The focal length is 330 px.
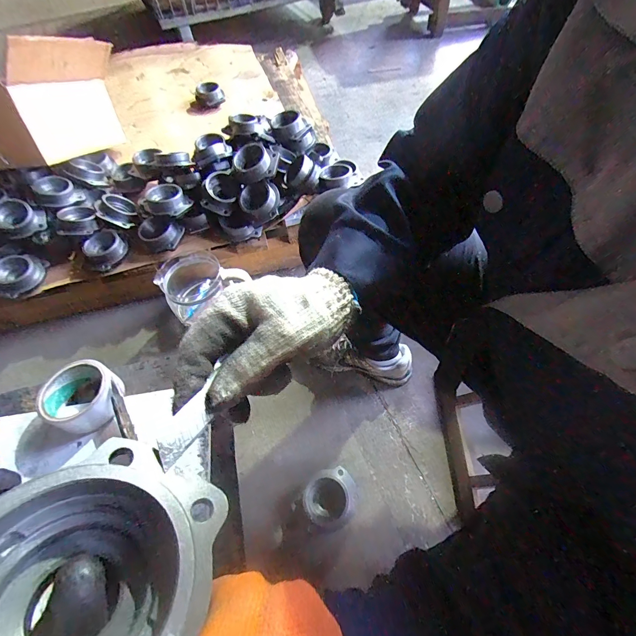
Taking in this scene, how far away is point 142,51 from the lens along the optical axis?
143.1cm

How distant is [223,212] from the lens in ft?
2.67

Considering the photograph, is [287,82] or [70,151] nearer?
[70,151]

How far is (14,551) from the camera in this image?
129 millimetres

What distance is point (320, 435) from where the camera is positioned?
0.70 meters

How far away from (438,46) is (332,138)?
3.901ft

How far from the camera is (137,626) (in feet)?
0.42

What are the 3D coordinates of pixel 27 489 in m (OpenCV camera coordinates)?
(-0.111, 0.066, 0.125)

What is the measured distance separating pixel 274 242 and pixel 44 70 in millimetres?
631

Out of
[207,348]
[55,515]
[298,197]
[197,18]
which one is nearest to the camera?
[55,515]

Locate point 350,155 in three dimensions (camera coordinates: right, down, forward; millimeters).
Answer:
(128, -650, 1305)

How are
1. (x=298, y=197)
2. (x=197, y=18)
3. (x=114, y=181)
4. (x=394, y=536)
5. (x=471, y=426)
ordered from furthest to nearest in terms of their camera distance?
(x=197, y=18), (x=114, y=181), (x=298, y=197), (x=471, y=426), (x=394, y=536)

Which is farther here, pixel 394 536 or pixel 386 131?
pixel 386 131

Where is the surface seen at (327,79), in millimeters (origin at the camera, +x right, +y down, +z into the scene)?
(51, -1242, 1702)

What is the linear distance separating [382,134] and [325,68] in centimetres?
74.9

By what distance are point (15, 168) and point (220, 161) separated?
52.7cm

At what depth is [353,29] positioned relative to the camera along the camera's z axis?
6.666 feet

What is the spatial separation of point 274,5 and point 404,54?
2.753ft

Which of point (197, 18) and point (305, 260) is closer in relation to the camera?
point (305, 260)

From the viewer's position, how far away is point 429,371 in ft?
2.46

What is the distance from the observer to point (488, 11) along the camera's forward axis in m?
2.03

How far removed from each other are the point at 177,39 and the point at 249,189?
4.491 ft

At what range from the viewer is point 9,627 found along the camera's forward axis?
12.4 centimetres
